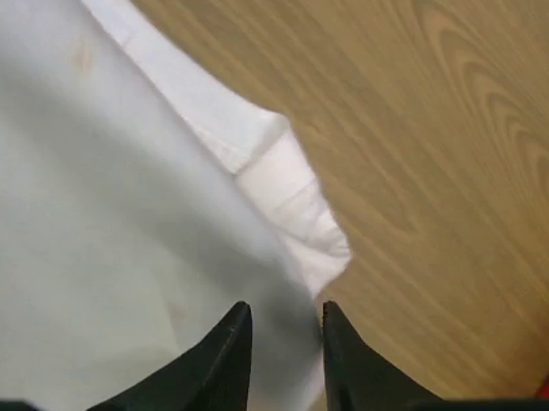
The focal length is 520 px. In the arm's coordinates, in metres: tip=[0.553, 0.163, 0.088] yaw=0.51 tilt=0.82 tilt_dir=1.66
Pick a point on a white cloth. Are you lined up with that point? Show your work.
White cloth: at (70, 239)
Spot straight below the gripper: (232, 278)
Error right in the image ≈ -0.056 m
Error up in the image ≈ 0.018 m
Image right, in the arm's axes = (cos(yaw), sin(yaw)) = (cos(0.51), sin(0.51)) = (0.873, 0.488)
Image up, in the arm's axes = (-sin(yaw), cos(yaw)) = (-0.488, 0.873)
Move = error right × image right + error up × image up = -0.056 × (0.873, 0.488) + 0.018 × (-0.488, 0.873) = (-0.058, -0.012) m
Goal = tip + move = (0.553, 0.163) + (-0.058, -0.012) = (0.495, 0.151) m
Distance to move = √((-0.058)² + (-0.012)²) = 0.059 m
Lined up (within 0.02 m)? 0.059 ≥ 0.02, so no
